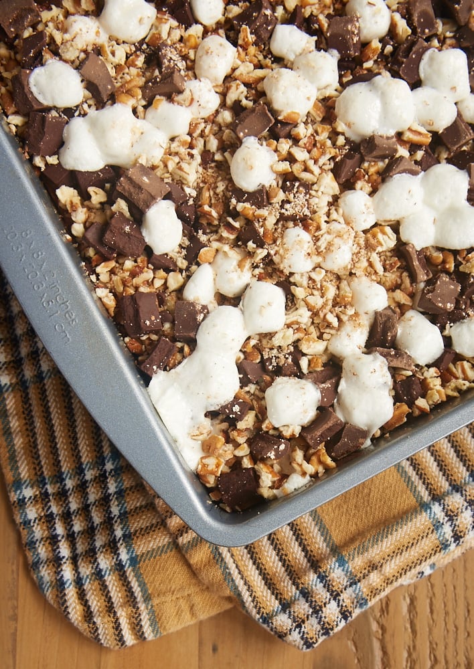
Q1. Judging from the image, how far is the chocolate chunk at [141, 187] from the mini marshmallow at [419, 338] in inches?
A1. 3.6

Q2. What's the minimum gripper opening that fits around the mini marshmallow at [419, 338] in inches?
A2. 0.5

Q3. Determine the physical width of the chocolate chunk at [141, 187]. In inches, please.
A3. 0.5

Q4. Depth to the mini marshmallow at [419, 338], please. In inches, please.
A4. 11.4

